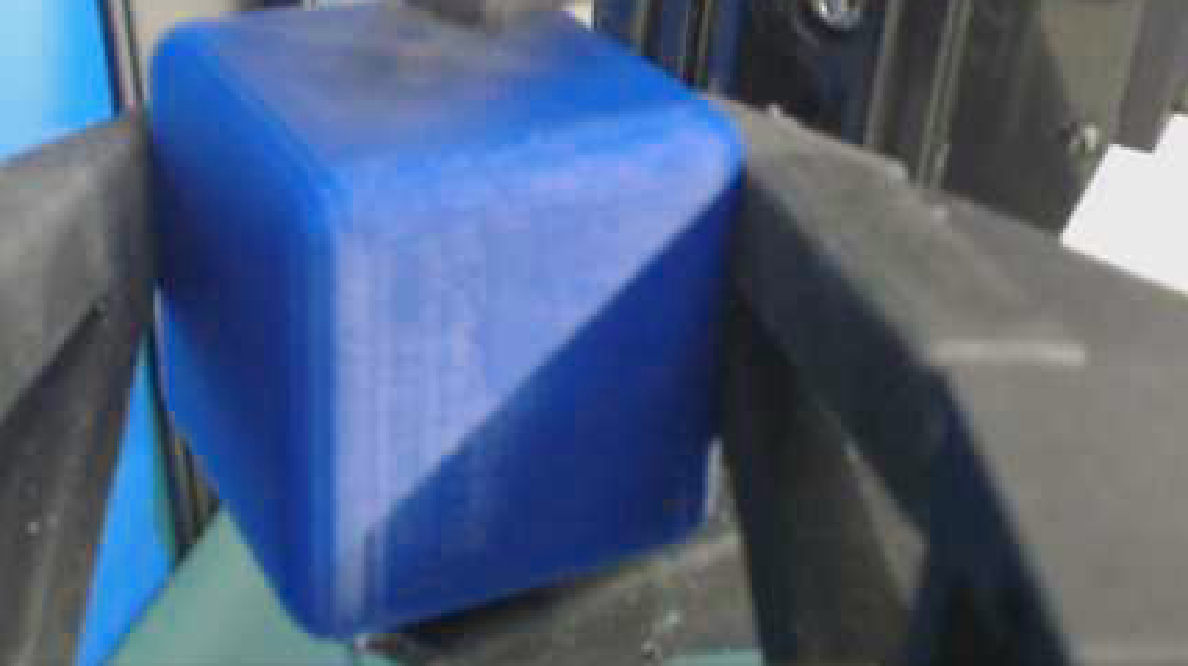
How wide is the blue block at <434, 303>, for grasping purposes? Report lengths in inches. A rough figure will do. 2 inches
